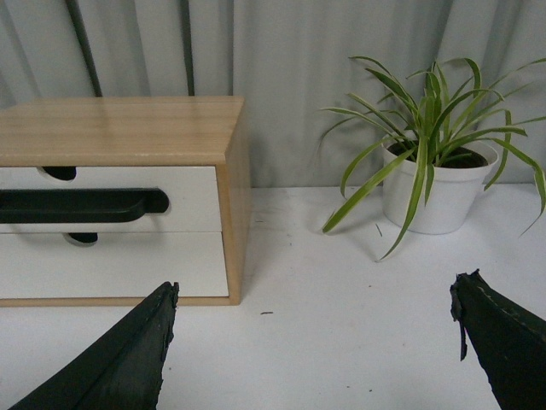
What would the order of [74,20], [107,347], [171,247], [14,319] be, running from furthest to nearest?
[74,20] > [14,319] > [171,247] > [107,347]

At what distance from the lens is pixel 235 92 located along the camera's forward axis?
23.38 inches

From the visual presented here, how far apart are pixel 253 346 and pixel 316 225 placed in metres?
0.263

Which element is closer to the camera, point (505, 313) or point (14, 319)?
point (505, 313)

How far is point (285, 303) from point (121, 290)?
0.208m

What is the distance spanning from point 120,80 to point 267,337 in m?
0.484

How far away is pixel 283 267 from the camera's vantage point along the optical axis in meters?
0.505

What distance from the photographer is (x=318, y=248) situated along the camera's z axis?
21.47 inches

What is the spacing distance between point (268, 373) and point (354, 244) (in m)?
0.263

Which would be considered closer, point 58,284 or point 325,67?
point 58,284

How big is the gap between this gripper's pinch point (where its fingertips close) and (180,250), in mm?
311

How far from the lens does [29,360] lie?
37.4 cm

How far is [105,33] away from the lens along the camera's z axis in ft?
1.760

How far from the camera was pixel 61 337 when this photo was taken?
39.8 cm

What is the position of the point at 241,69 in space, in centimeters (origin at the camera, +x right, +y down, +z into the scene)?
(-5.5, -23.5, 57.2)

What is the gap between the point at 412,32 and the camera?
1.828 ft

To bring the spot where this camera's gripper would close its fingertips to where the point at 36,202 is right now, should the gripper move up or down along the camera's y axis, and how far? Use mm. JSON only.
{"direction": "up", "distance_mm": 29}

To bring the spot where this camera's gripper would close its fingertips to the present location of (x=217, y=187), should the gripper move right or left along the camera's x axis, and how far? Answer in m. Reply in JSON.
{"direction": "left", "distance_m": 0.064}

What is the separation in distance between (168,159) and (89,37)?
356mm

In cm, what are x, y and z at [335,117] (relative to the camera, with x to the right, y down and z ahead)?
(11.5, -16.9, 62.6)

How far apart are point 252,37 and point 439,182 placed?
14.68 inches

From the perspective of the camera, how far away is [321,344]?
15.37 inches

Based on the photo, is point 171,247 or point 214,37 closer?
point 171,247

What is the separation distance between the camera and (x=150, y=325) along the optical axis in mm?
82

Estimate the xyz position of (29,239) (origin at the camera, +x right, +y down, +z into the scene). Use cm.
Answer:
(-27.3, 3.4, 37.6)

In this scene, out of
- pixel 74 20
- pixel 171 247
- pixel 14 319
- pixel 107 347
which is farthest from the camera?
pixel 74 20

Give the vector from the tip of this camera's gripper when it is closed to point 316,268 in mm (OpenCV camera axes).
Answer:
(56, 66, 403)
